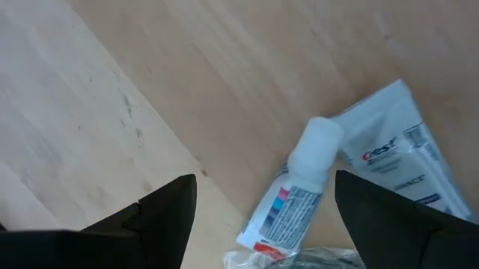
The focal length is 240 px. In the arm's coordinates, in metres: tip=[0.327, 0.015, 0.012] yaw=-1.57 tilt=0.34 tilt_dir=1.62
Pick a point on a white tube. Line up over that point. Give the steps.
White tube: pixel (396, 161)
Going straight down, the gripper lands at: (274, 159)
Gap right in the picture ≈ 0.052 m
Gap up in the picture ≈ 0.014 m
Picture right, in the arm's axes = (cos(yaw), sin(yaw)) = (cos(-1.57), sin(-1.57)) = (0.001, -1.000)
Picture up, in the arm's axes = (-sin(yaw), cos(yaw)) = (1.000, 0.001)
Move = gap right * picture right + gap up * picture up = 0.052 * (0.001, -1.000) + 0.014 * (1.000, 0.001) = (0.014, -0.052) m
New position = tip + move = (0.327, 0.015) + (0.014, -0.052) = (0.341, -0.037) m
Length of the move = sqrt(0.014^2 + (-0.052)^2) = 0.054 m
Lined up before the move (within 0.02 m)? 0.054 >= 0.02, so no
